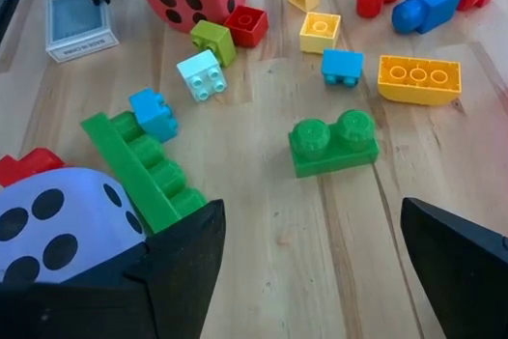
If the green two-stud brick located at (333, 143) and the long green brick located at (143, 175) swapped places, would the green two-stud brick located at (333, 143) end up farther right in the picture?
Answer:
no
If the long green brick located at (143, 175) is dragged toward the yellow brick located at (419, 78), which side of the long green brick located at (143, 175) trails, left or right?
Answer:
left
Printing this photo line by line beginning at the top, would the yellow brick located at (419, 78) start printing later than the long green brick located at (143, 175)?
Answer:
no
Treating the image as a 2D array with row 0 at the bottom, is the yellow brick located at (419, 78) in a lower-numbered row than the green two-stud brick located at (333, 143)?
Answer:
no
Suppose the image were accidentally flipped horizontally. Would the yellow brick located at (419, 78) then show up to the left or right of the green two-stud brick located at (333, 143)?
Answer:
left
